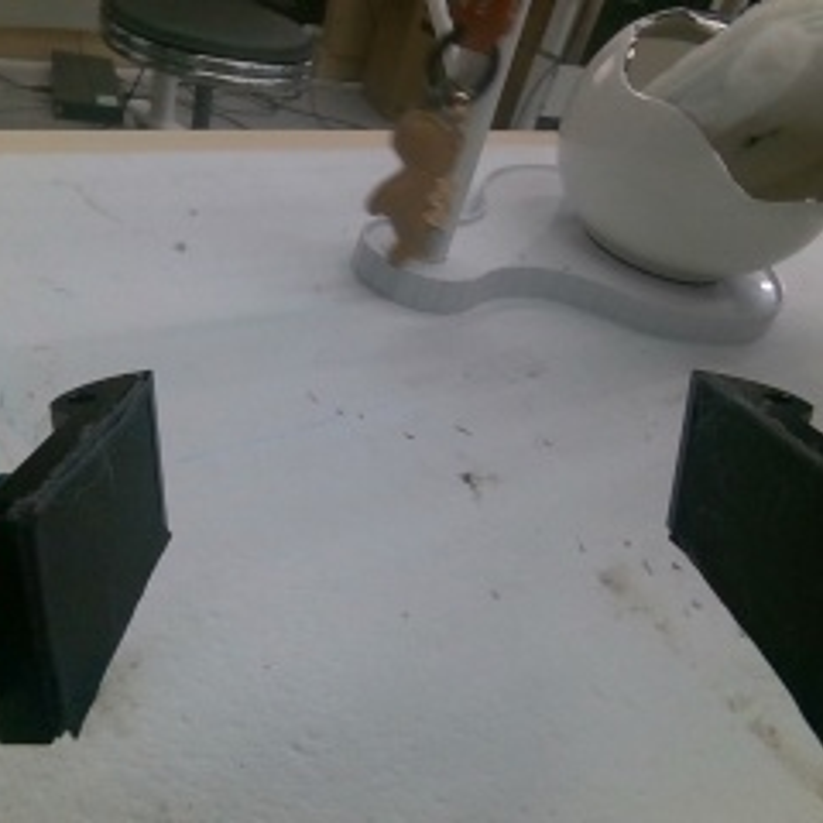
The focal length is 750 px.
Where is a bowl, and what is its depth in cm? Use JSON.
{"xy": [673, 190], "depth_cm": 31.8}
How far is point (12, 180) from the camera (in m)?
0.320
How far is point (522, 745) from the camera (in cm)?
16.9
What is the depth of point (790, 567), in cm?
8.3
